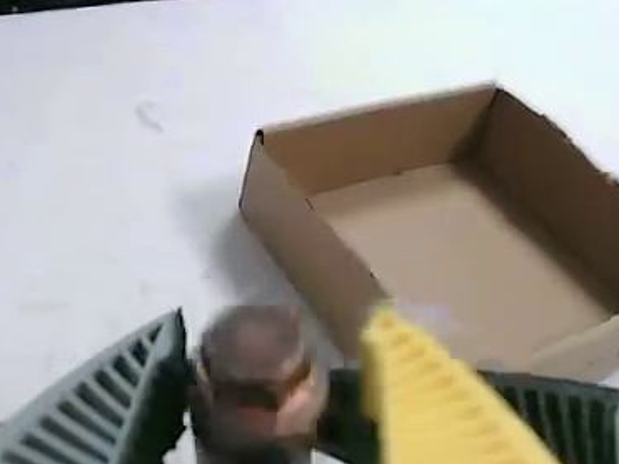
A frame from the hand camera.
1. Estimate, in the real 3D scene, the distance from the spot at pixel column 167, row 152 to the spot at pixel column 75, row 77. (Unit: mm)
~94 mm
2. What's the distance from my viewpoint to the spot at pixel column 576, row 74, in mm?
That's 652 mm.
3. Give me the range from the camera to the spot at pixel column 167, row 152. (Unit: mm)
Roughly 434 mm.
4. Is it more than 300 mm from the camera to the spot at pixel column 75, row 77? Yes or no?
Yes.
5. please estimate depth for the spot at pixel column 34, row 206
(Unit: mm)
Somewhere near 383 mm.
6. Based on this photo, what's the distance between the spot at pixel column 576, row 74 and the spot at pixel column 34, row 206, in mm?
Roughly 471 mm.
